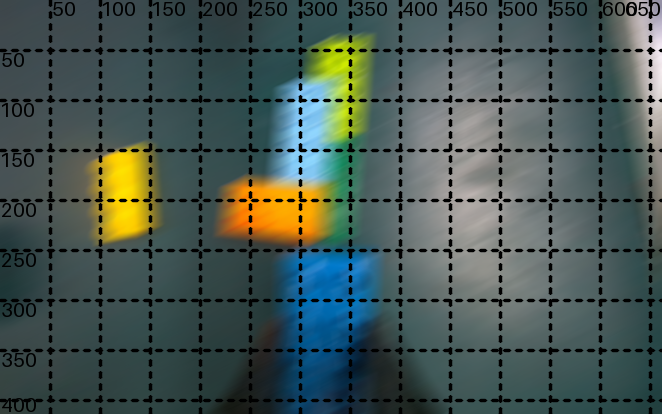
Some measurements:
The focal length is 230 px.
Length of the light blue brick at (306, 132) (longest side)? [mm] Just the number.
63
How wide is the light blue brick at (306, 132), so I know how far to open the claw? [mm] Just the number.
33
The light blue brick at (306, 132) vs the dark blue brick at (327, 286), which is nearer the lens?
dark blue brick
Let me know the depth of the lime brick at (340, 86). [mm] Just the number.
154
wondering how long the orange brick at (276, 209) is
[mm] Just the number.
64
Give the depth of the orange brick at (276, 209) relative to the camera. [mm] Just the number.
145
